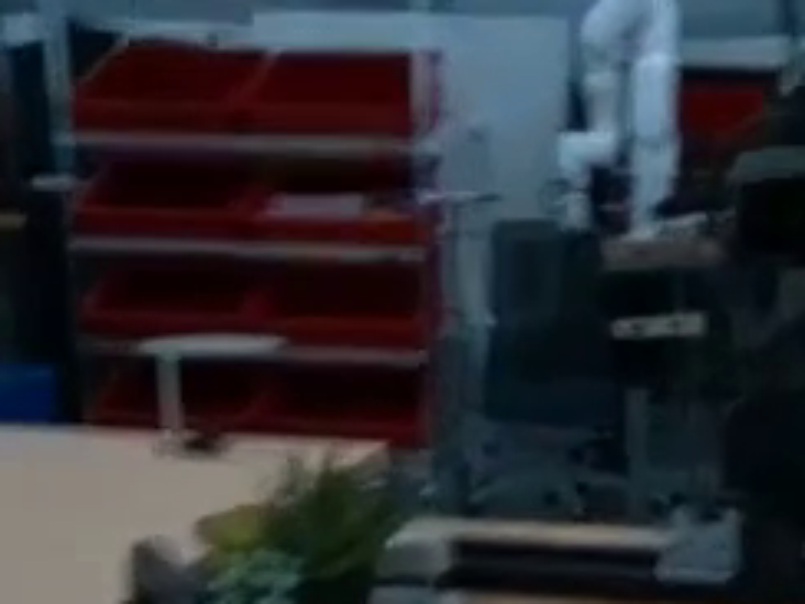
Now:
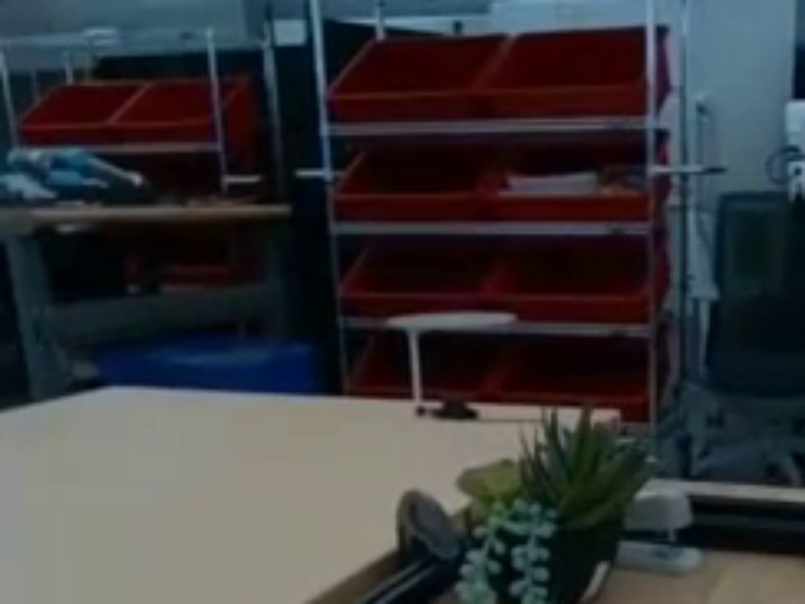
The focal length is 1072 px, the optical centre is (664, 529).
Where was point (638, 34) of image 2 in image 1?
[406, 58]
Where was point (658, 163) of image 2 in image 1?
[429, 188]
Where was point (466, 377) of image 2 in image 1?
[227, 403]
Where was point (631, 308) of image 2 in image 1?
[404, 335]
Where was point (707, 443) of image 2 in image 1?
[486, 472]
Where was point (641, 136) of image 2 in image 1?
[411, 161]
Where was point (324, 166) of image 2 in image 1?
[63, 175]
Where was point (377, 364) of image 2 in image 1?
[124, 389]
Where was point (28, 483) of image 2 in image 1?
out of view
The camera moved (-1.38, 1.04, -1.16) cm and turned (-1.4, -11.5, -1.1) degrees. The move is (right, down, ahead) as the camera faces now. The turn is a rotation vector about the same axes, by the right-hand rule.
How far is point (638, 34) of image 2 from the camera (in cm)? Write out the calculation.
In image 1: (406, 58)
Lens distortion: small
With the camera's turn undone = (406, 58) rotated by (1.4, 11.5, 1.1) degrees = (633, 37)
Parallax in x = 633 − 638 = -5 px, too small to triangulate
Depth ≈ 326.3 cm
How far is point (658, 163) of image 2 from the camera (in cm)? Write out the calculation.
In image 1: (429, 188)
Lens distortion: small
With the camera's turn undone = (429, 188) rotated by (1.4, 11.5, 1.1) degrees = (654, 165)
Parallax in x = 654 − 658 = -4 px, too small to triangulate
Depth ≈ 334.7 cm
